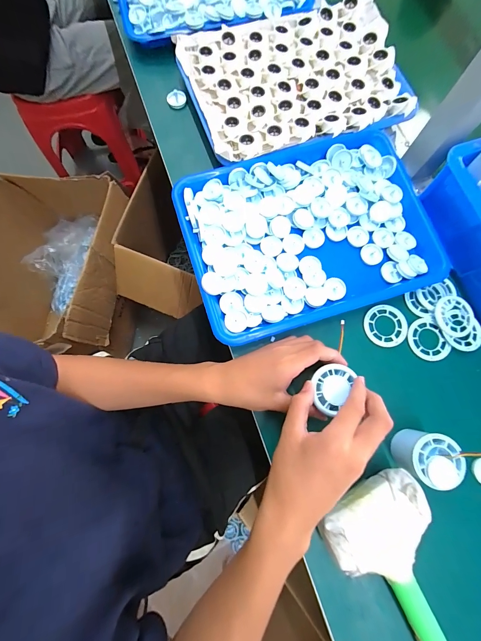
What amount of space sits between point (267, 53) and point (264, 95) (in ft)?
0.287

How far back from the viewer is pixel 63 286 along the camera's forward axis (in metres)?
0.995

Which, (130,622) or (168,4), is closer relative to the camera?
(130,622)

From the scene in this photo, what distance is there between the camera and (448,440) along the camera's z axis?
12.07 inches

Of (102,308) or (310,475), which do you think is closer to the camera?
(310,475)

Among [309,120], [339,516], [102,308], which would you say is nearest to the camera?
[339,516]

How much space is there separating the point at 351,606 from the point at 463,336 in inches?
13.84

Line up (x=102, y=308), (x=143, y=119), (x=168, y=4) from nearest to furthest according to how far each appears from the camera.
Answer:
1. (x=168, y=4)
2. (x=102, y=308)
3. (x=143, y=119)

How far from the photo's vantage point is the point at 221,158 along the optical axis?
400 mm

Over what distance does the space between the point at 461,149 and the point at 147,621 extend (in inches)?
24.34

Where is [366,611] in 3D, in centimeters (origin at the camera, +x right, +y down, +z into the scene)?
(14.0, 32.3, 31.0)

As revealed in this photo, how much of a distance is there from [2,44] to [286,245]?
0.930m

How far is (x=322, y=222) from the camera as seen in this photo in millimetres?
403

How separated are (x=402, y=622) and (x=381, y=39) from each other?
0.780 m

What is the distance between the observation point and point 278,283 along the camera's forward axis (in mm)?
382

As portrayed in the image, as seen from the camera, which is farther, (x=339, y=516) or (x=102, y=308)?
(x=102, y=308)

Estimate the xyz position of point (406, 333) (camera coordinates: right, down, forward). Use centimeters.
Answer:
(22.6, 1.8, 38.0)

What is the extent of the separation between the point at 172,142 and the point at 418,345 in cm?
48.2

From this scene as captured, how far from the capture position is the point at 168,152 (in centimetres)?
45.3

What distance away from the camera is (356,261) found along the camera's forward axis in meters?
0.401

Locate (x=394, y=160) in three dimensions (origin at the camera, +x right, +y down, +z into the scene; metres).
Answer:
(0.222, -0.231, 0.403)

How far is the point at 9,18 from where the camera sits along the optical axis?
654 millimetres

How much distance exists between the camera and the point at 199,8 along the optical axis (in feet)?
1.533
